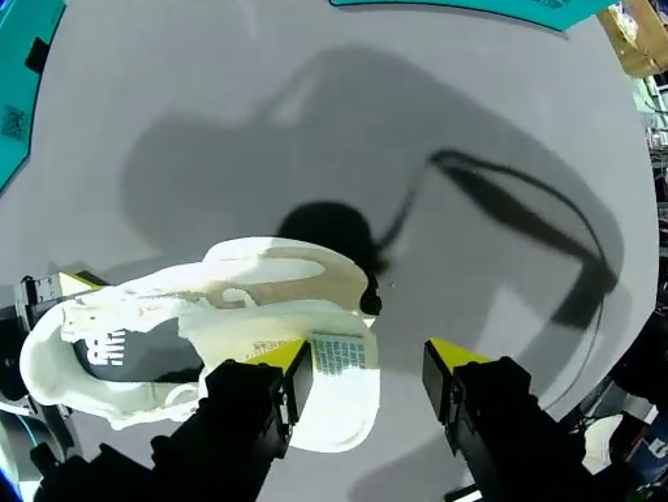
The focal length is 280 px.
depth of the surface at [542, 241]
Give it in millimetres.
231
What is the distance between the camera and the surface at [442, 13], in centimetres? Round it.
19
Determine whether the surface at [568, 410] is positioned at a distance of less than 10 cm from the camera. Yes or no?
no
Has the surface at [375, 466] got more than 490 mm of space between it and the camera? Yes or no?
no
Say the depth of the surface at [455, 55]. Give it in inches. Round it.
8
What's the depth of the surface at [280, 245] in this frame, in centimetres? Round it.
18
